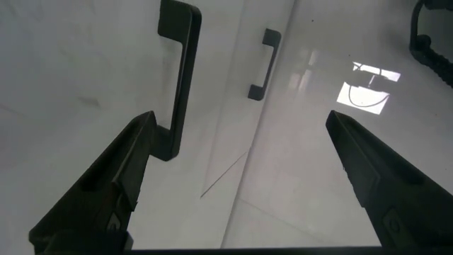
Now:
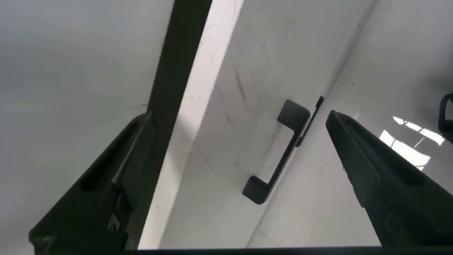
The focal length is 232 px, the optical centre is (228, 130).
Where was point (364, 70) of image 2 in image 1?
[320, 2]
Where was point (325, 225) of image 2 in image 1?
[305, 180]
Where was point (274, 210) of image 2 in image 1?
[252, 176]
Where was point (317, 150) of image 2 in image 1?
[284, 104]
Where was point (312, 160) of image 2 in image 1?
[281, 116]
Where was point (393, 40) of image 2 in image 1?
out of view
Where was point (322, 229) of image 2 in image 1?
[302, 185]
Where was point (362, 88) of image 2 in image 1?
[321, 24]
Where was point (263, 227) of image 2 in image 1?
[244, 196]
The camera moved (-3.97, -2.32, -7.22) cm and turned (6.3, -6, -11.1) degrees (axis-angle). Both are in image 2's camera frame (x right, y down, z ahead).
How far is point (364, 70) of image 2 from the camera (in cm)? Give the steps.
In image 1: (320, 2)
Lens distortion: small
With the camera's turn undone = (320, 2) rotated by (-6.3, 6, 11.1) degrees = (365, 50)
Parallax in y = 50 - 70 = -20 px
Pixels from centre = 50 - 130 = -80 px
Depth = (focal length · move down - pixels from centre · move ahead) / parallax = (232 · (-2.32) - (-80) · (-7.22)) / (-20) = (-538.24 - 577.6) / (-20) = -1115.84 / (-20) = 55.8 cm
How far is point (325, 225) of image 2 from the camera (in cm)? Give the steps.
In image 1: (305, 180)
Lens distortion: small
With the camera's turn undone = (305, 180) rotated by (-6.3, 6, 11.1) degrees = (321, 228)
Parallax in x = 321 - 325 = -4 px, too small to triangulate
Depth by eye ≈ 63.3 cm
